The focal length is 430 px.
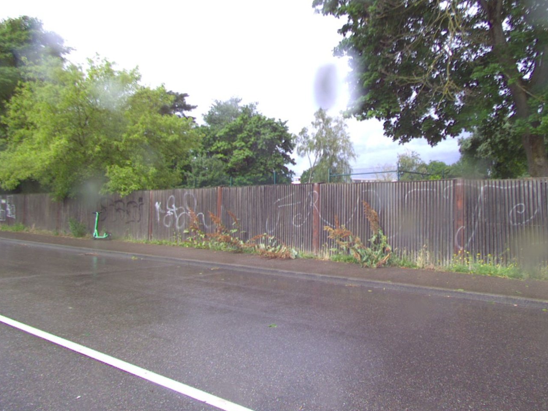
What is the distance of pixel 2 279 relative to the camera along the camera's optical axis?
30.4ft

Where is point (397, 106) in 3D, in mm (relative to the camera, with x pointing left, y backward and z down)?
(-4924, -16644, -3836)

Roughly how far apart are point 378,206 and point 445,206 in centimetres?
174

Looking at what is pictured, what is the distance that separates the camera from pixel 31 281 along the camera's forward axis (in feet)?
29.8

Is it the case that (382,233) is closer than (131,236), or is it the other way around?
(382,233)

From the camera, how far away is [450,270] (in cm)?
935

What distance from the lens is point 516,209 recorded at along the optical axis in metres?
8.73

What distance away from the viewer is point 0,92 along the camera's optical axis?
23.7 meters

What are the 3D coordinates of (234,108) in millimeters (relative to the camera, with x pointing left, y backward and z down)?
(6810, -73617, -16145)

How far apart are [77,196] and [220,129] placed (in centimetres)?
5005

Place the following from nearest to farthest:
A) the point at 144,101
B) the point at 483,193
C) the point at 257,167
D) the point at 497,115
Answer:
1. the point at 483,193
2. the point at 497,115
3. the point at 144,101
4. the point at 257,167

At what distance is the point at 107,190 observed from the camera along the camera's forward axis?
1888 cm

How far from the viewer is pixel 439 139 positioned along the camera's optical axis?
58.5 ft

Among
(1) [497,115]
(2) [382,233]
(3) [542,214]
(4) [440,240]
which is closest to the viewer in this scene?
(3) [542,214]

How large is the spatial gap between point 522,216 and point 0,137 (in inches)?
949

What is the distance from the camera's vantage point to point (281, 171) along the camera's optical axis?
7031 cm

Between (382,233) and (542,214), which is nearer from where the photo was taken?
(542,214)

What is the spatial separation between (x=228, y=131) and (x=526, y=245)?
6122 cm

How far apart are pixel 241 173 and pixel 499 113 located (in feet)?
172

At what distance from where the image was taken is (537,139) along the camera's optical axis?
1627 cm

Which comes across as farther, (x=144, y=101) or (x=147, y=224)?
(x=144, y=101)

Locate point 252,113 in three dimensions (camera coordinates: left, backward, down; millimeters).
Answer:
(3597, -72123, -15156)

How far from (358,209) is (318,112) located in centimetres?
7003
